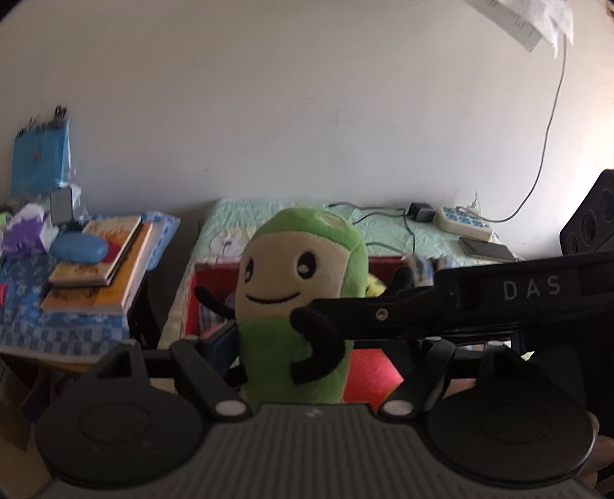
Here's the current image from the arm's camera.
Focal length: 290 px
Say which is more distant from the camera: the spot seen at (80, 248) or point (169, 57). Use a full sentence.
Of the two, the spot seen at (80, 248) and point (169, 57), the farther is point (169, 57).

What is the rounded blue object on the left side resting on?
The rounded blue object is on top of a stack of books.

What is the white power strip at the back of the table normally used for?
powering several electrical devices

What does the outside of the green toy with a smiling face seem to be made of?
fabric

